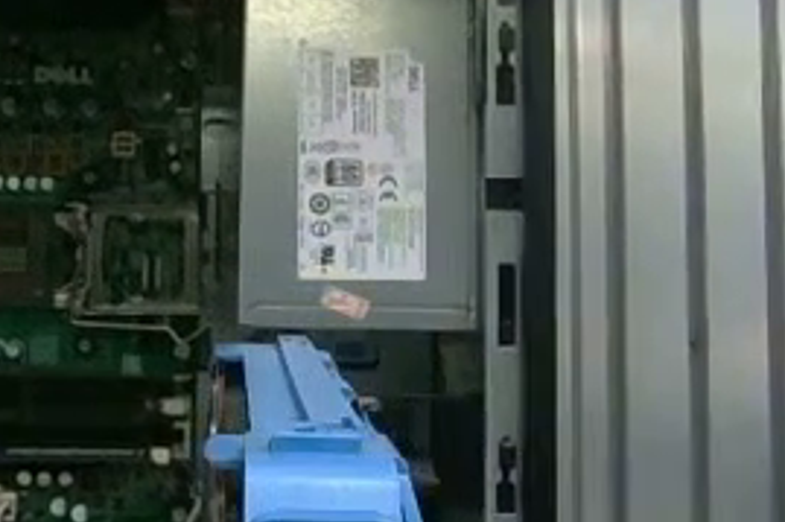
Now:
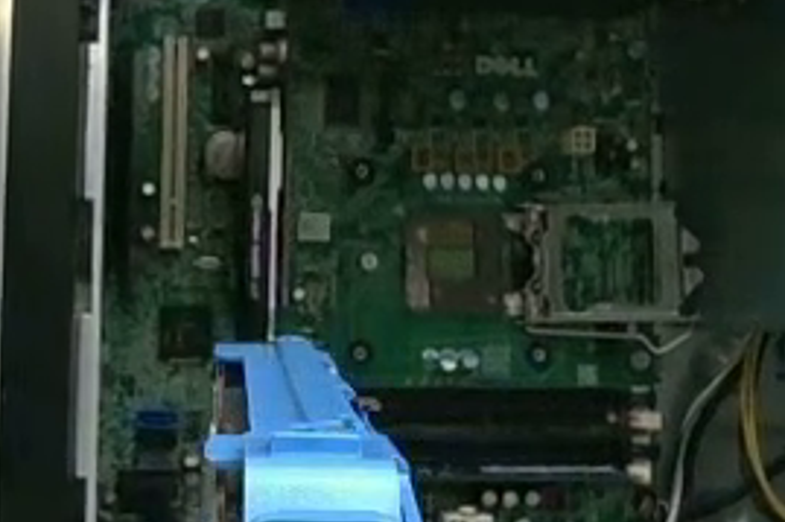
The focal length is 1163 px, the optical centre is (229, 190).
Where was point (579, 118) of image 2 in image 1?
[126, 123]
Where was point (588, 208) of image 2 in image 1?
[129, 208]
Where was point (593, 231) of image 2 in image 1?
[137, 230]
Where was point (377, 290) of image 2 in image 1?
out of view
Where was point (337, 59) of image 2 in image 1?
out of view
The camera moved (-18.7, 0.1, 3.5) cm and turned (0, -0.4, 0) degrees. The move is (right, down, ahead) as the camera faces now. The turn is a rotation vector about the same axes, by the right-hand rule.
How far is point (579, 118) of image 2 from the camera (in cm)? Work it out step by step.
Same point in image 1: (126, 123)
Lens distortion: small
Without the rotation = (126, 123) rotated by (0, 0.4, 0) degrees = (134, 123)
Disparity in x = 134 - 579 = -445 px
Pixels from centre = 134 - 229 = -95 px
Depth = (focal length × move right - pixels from centre × move ahead) / disparity = (1163 × (-18.7) - (-95) × 3.5) / (-445) = (-21748.1 - (-332.5)) / (-445) = -21415.6 / (-445) = 48.1 cm
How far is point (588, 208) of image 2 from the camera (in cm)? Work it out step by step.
Same point in image 1: (129, 208)
Lens distortion: small
Without the rotation = (129, 208) rotated by (0, 0.4, 0) degrees = (137, 208)
Disparity in x = 137 - 588 = -451 px
Pixels from centre = 137 - 229 = -92 px
Depth = (focal length × move right - pixels from centre × move ahead) / disparity = (1163 × (-18.7) - (-92) × 3.5) / (-451) = (-21748.1 - (-322)) / (-451) = -21426.1 / (-451) = 47.5 cm
